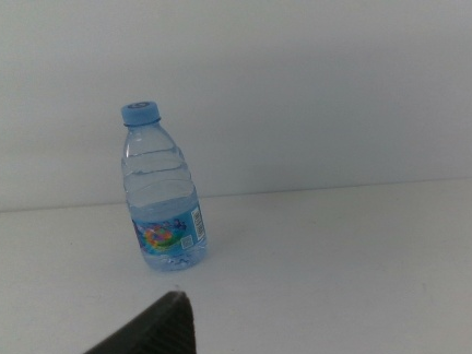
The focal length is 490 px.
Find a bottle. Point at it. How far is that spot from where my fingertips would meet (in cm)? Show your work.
Where the fingertips would meet: pixel (341, 332), depth ≈ 11.9 cm
Bottle: pixel (158, 185), depth ≈ 47.3 cm
Forward = object depth - fingertip depth = 47.3 - 11.9 = 35.4 cm
Right of the fingertips ≈ -15.3 cm
Down from the fingertips ≈ -4.6 cm
Distance = sqrt(forward^2 + right^2 + down^2) = sqrt(35.4^2 + (-15.3)^2 + (-4.6)^2) = 38.8 cm
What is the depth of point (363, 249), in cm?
51.2
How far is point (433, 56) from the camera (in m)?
0.580
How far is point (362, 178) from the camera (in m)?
0.653
